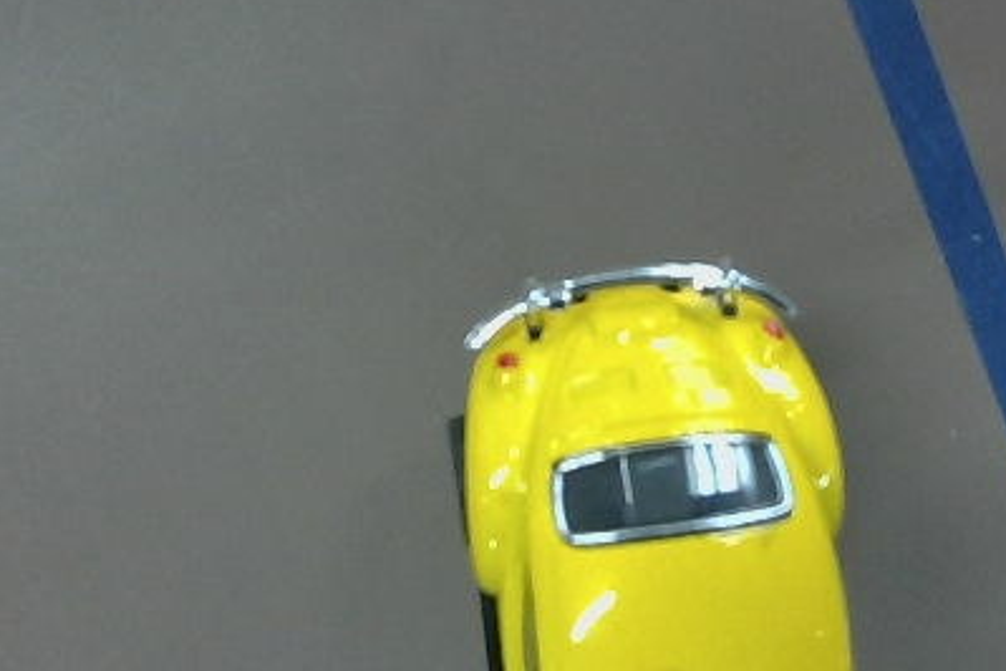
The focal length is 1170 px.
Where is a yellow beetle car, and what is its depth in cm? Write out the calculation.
Position in the image: (654, 465)
Endpoints: (498, 611), (843, 590)
Apparent span = sqrt((843 - 498)^2 + (611 - 590)^2) = 346 px
True span ≈ 4.0 cm
Depth = focal length * true span / apparent span = 1170 * 4.0 / 346 = 13.5 cm
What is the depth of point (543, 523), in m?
0.133
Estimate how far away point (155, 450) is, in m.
0.186
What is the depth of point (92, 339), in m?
0.183
